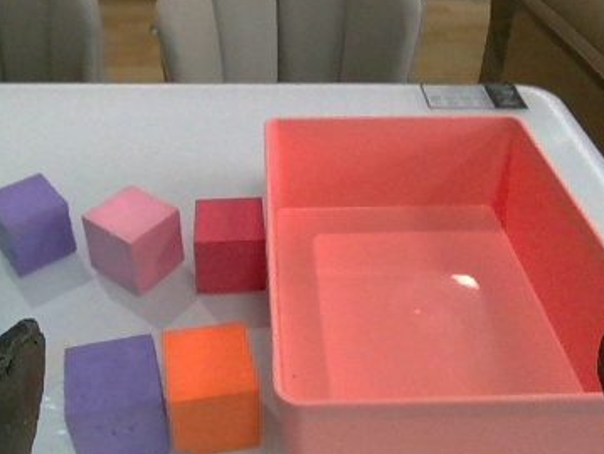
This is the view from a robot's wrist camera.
Along the camera's viewing axis, the spot at pixel (488, 332) is 56 centimetres out.
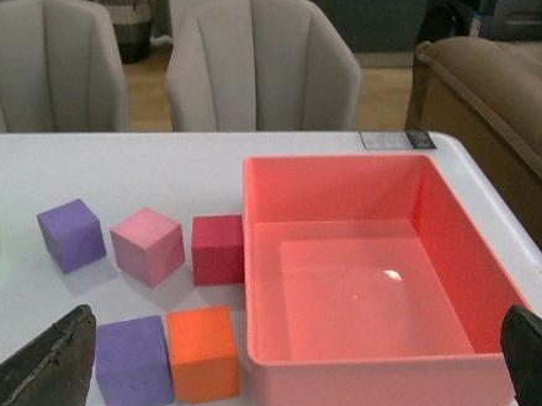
Along the camera's viewing axis, the spot at pixel (297, 225) is 68 centimetres out.
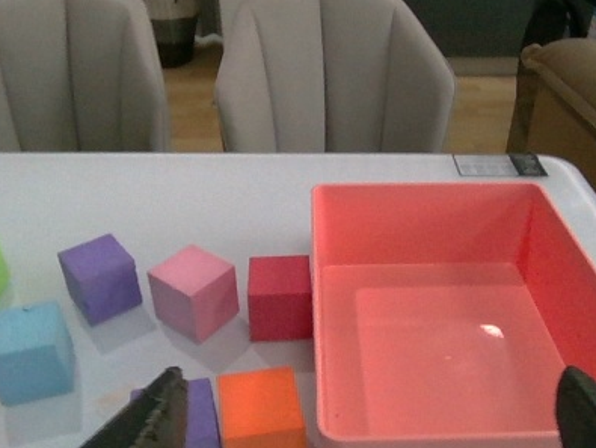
Along the camera's viewing axis, the spot at pixel (248, 376) is 46 centimetres out.
